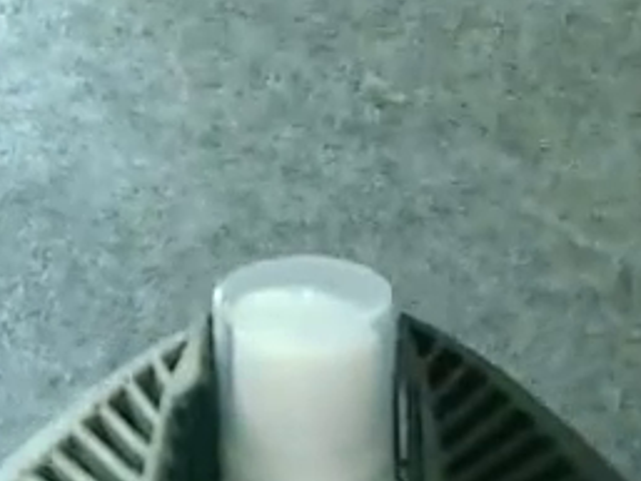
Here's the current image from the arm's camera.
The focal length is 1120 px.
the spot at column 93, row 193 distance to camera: 34.5 centimeters.
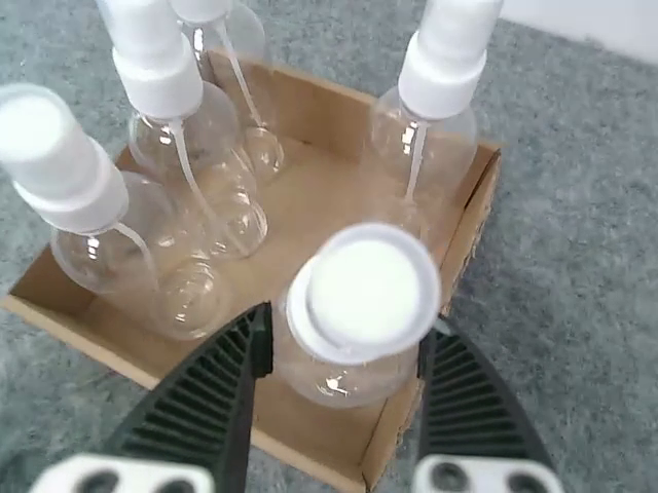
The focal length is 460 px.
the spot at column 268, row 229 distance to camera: 26.6 centimeters.
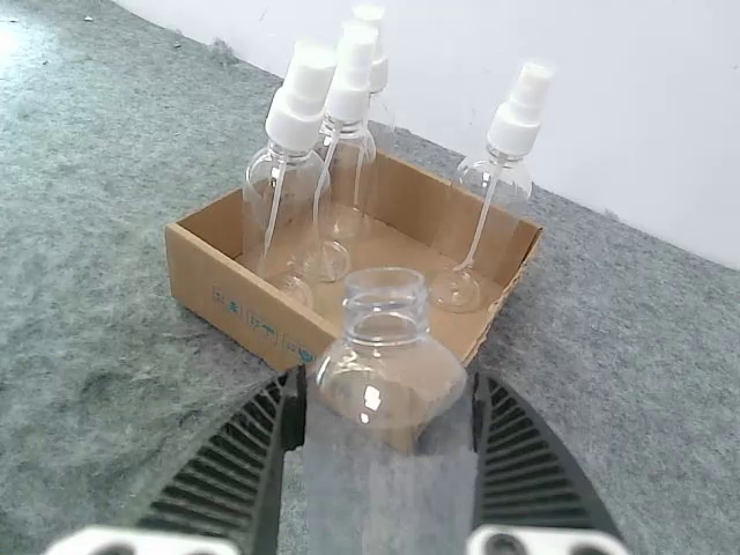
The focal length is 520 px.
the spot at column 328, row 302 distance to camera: 31.4 centimeters.
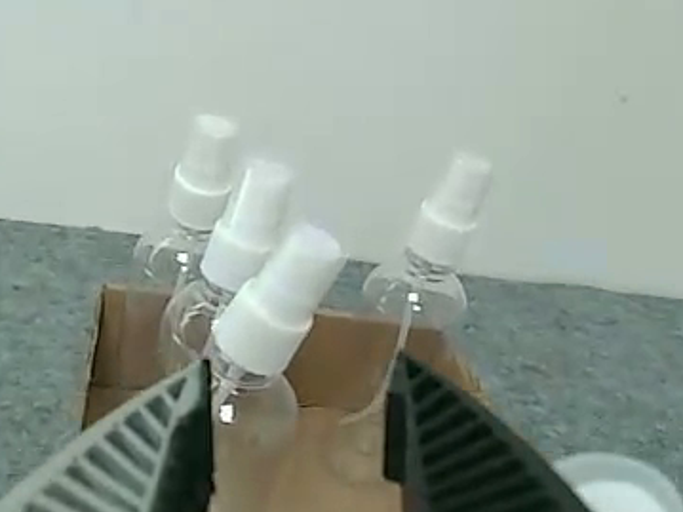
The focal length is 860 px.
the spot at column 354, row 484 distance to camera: 43.4 centimeters.
